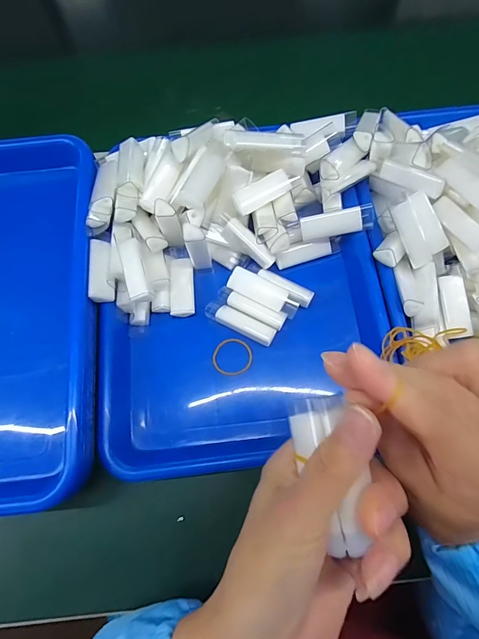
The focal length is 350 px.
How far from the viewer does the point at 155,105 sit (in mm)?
1168

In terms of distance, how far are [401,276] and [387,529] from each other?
0.710ft

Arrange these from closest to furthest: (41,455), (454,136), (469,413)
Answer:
1. (469,413)
2. (41,455)
3. (454,136)

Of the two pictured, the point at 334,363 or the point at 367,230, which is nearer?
the point at 334,363

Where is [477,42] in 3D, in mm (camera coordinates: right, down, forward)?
(471, -548, 699)

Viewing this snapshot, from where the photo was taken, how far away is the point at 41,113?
1029 millimetres

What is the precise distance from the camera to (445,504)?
173 millimetres

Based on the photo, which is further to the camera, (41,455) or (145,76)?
(145,76)

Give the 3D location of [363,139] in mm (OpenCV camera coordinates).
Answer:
(115, -167, 329)

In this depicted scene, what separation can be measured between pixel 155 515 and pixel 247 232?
573 millimetres

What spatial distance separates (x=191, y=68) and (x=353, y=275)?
43.89 inches

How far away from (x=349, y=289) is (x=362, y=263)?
29 mm

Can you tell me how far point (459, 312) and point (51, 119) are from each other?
1215 mm

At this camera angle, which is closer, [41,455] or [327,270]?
[41,455]

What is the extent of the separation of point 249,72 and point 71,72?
1.760 ft

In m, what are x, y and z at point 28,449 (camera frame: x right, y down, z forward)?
(-0.168, 0.103, 0.281)

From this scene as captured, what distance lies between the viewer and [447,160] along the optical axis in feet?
0.999

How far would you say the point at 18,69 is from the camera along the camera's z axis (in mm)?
961

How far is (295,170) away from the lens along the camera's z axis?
338 mm

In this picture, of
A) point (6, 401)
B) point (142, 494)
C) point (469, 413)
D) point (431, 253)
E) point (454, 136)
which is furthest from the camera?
point (142, 494)

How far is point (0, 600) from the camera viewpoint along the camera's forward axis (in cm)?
47.0

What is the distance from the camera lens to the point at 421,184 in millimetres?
303

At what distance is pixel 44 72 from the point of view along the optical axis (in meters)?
1.002
